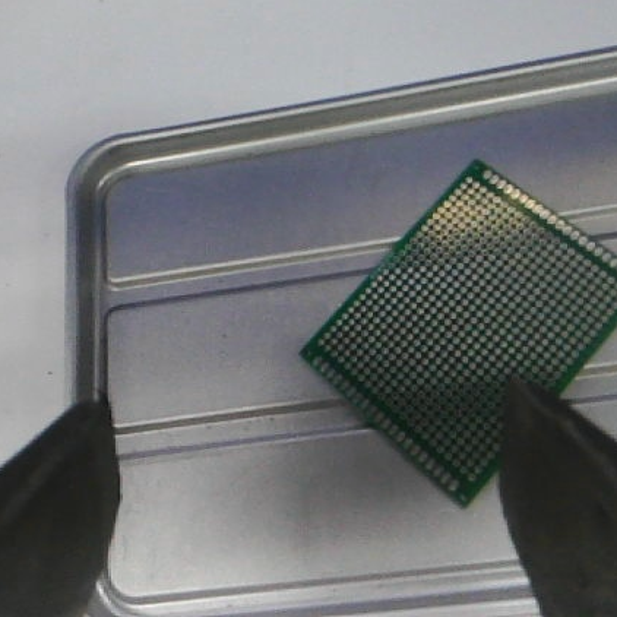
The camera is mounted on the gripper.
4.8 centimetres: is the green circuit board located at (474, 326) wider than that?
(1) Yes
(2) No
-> 1
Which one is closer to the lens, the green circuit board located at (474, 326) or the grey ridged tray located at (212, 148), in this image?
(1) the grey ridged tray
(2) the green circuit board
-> 2
